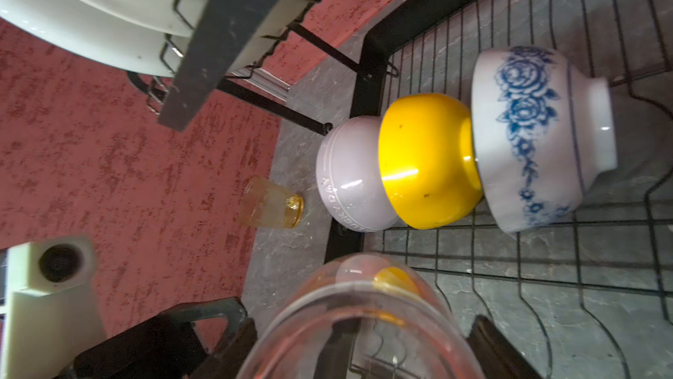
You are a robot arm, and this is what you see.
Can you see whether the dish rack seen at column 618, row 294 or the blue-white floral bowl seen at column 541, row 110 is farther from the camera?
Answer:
That's the dish rack.
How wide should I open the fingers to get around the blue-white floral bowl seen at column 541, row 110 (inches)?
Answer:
Just about 2.7 in.
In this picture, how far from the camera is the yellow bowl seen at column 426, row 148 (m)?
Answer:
About 0.194 m.
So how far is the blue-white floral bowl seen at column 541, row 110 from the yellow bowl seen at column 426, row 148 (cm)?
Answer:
That's roughly 7.2 cm.
